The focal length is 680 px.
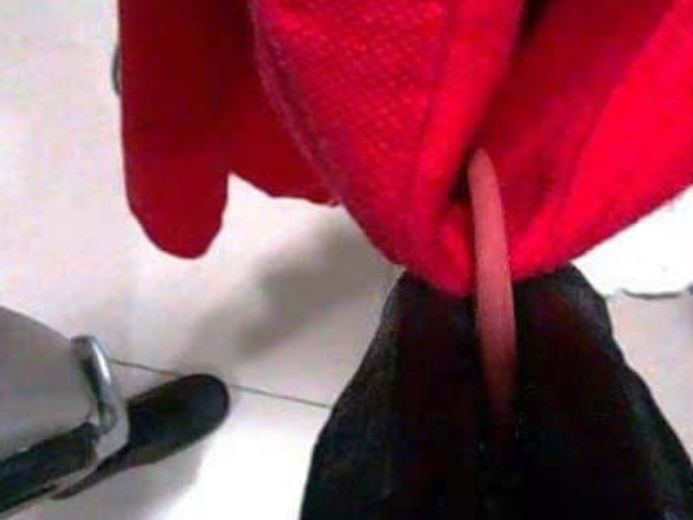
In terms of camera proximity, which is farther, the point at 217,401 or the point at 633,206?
the point at 217,401

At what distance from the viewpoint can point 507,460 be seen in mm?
66

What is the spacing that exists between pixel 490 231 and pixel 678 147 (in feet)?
0.070

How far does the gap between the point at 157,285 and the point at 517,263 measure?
707mm

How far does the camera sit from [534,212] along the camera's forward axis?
69 millimetres

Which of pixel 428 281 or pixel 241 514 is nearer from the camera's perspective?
pixel 428 281

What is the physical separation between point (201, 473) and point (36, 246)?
0.298 meters

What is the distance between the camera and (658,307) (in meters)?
0.777

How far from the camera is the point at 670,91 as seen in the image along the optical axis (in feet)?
0.203

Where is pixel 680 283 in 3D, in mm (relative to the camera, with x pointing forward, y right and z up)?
(760, 392, -29)

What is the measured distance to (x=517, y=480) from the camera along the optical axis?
0.065m

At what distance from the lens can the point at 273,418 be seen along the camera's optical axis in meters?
0.707

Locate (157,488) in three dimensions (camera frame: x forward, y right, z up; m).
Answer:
(0.683, -0.179, -0.218)

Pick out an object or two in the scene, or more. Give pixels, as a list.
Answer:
- thin red hanger [491,293]

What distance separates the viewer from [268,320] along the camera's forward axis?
73.9 cm

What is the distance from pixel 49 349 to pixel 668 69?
14.49 inches

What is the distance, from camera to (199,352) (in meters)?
0.724

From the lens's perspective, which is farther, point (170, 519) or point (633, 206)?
point (170, 519)
